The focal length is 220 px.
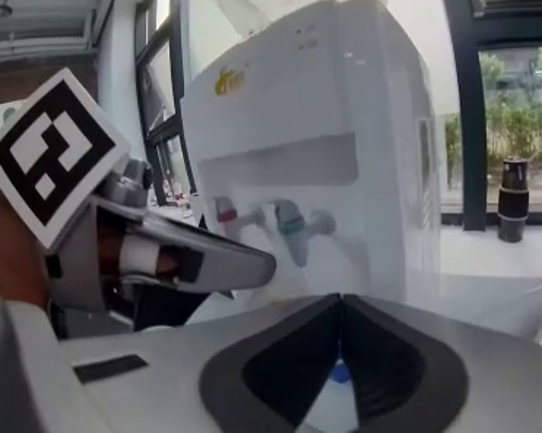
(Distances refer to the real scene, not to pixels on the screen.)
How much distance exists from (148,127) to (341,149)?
8.220 feet

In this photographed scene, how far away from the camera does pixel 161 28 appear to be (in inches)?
58.98

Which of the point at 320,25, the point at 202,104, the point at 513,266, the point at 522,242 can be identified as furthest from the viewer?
the point at 522,242

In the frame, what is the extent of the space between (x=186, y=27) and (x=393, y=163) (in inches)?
76.95

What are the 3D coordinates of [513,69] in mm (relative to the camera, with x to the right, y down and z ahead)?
(752, -474, 327)

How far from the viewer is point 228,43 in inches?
43.67

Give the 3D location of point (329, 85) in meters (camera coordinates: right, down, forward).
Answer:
(0.035, -0.089, 0.130)

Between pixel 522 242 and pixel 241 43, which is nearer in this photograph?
pixel 241 43

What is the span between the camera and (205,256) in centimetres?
14.0

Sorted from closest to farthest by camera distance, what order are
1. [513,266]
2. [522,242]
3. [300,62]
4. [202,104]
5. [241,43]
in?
[300,62]
[241,43]
[202,104]
[513,266]
[522,242]

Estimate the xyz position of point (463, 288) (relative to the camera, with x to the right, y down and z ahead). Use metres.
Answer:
(0.421, 0.187, 0.373)

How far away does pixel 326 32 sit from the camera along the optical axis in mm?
117

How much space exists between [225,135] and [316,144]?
11.8cm

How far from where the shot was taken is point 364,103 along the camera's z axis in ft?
0.389

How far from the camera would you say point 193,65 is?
55.11 inches

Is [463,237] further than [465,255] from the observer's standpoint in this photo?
Yes

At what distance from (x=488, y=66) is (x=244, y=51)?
0.818m

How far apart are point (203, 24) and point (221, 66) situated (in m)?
1.547

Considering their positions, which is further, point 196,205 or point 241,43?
point 196,205

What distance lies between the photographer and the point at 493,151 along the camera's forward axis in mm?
476

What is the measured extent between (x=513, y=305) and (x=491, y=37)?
2.453 feet

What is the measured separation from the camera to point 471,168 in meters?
0.474

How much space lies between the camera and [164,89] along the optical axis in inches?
70.81
